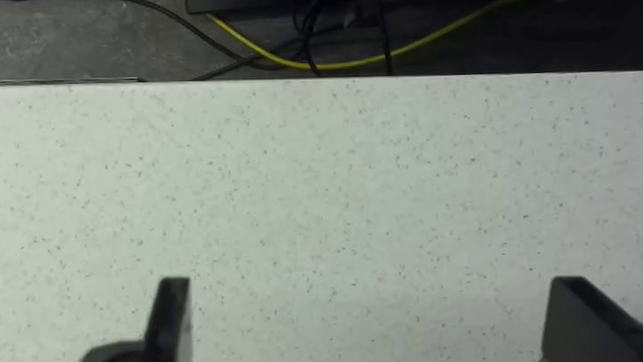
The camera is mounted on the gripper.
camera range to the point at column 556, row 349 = 16.2 cm.
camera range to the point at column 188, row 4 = 122.3 cm.
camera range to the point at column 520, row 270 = 41.9 cm.
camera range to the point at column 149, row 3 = 130.2 cm.
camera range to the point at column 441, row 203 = 41.1 cm.
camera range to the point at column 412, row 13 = 131.6 cm.
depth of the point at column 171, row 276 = 40.1 cm.
